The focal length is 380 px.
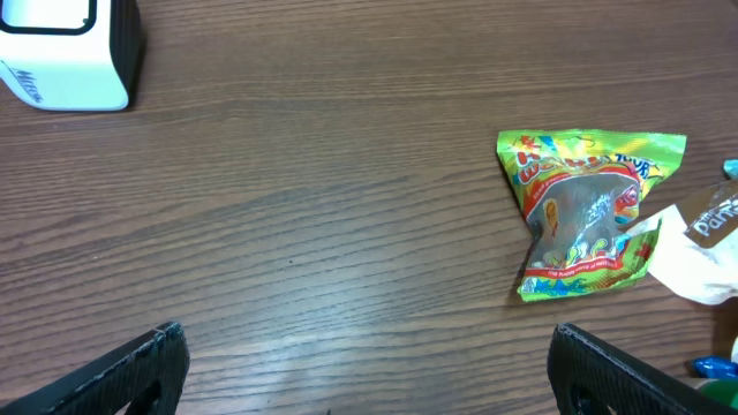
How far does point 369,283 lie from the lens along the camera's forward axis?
295 mm

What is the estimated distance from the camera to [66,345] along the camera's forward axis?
257 mm

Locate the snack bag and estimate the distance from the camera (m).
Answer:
(588, 213), 0.265 m

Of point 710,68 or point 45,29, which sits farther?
point 710,68

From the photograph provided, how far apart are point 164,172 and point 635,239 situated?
0.389 meters

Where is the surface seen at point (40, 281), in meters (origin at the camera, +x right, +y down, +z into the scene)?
(-0.239, 0.056, 0.273)

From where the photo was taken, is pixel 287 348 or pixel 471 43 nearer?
pixel 287 348

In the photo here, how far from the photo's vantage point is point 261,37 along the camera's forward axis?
392 millimetres

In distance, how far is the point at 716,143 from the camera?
0.389 m

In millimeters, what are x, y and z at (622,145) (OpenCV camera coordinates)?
(212, -50, 307)

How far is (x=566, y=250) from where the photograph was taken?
261 mm

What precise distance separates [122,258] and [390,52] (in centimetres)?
31.7

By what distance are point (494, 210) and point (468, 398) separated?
0.154 meters

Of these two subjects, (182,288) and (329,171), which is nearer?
(182,288)

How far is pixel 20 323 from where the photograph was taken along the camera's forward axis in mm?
260

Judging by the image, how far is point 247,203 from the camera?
0.313m

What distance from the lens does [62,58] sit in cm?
28.7

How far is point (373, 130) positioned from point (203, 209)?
0.166 meters
